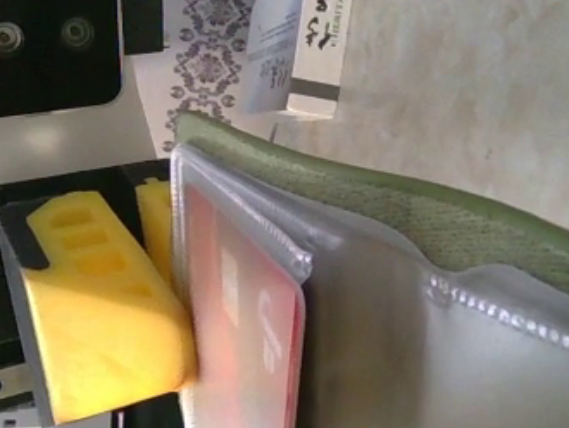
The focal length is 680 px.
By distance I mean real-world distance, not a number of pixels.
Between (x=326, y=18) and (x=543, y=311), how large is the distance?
1.603ft

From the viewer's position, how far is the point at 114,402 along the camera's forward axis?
0.135m

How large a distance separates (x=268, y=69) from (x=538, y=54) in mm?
326

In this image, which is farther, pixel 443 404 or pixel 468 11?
pixel 468 11

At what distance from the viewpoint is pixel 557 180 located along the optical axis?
0.939 ft

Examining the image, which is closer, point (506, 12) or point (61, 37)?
point (61, 37)

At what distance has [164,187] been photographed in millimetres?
179

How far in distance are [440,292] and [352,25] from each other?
47.5 cm

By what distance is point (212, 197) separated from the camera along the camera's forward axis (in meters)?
0.118

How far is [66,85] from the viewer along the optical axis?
0.623 feet

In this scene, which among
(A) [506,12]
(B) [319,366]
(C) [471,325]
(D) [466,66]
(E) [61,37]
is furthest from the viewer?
(D) [466,66]

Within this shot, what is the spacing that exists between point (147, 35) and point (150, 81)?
1.769 ft

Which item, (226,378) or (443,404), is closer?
(443,404)

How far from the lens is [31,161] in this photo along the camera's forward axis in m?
0.194

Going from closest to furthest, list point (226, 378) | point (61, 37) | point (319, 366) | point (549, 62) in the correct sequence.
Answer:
point (319, 366), point (226, 378), point (61, 37), point (549, 62)

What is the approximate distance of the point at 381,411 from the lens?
94 millimetres

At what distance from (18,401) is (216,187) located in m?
0.117

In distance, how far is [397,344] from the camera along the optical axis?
0.294 feet

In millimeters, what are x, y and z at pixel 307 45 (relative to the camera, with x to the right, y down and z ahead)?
(18, -129, 533)

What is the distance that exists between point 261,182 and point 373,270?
0.029 m

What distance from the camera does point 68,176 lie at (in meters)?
0.188

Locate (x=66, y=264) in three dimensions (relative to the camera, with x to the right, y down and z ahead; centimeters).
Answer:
(-4.5, 1.1, 14.0)

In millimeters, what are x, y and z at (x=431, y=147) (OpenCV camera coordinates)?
(84, -37, 390)
